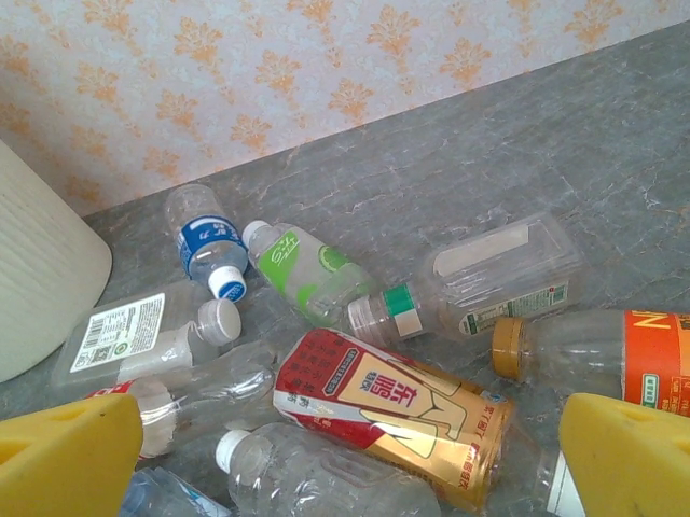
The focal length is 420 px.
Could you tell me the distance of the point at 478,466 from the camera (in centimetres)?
21.0

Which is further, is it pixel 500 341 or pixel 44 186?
pixel 44 186

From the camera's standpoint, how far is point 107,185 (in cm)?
62.5

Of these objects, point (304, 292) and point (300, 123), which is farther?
point (300, 123)

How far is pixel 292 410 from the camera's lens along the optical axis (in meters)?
0.265

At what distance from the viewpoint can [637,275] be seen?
1.003 feet

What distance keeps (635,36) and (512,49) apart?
0.454 ft

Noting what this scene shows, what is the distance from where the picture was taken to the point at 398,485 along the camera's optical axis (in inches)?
8.28

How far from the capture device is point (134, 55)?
0.486 metres

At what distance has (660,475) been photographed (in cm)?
6.5

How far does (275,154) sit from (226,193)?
0.277ft

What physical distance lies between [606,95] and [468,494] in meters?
0.419

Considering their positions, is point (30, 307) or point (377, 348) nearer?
point (377, 348)

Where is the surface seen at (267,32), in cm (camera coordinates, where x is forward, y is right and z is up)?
(47.1, -9.2, 25.0)

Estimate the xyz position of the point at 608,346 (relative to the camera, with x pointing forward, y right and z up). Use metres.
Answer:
(0.233, 0.145, -0.051)

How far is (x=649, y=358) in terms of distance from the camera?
0.217 m

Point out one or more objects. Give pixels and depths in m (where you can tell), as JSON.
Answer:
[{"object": "orange-labelled bottle", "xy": [620, 350], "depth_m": 0.228}, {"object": "red-and-gold labelled bottle", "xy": [388, 415], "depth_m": 0.236}, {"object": "green neck ring", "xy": [401, 298]}, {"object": "blue-labelled bottle", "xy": [207, 246], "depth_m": 0.399}, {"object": "green-labelled bottle", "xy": [302, 269], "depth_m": 0.339}]

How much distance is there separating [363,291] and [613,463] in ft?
0.803
